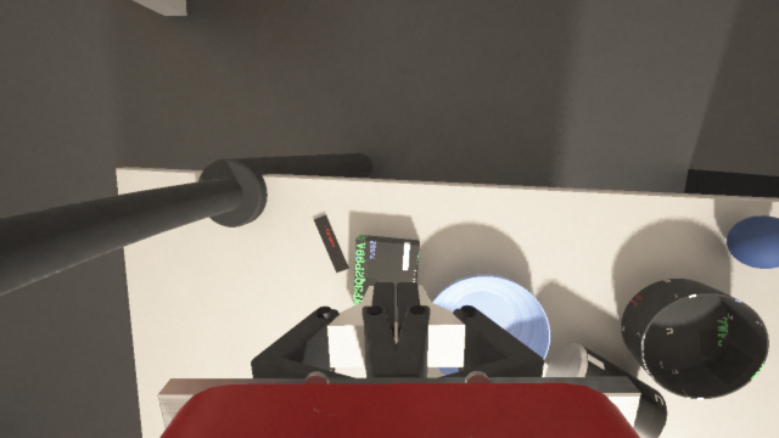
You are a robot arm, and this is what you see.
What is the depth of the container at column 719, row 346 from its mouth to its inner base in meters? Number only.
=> 0.051
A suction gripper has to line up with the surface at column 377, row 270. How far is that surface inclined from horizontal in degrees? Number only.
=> 0
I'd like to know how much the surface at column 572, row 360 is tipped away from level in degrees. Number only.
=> 90
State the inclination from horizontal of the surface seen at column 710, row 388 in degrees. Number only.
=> 89
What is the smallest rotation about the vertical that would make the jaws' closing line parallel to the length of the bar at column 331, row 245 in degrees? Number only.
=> 69
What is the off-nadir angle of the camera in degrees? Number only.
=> 13
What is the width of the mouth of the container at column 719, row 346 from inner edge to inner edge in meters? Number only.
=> 0.120
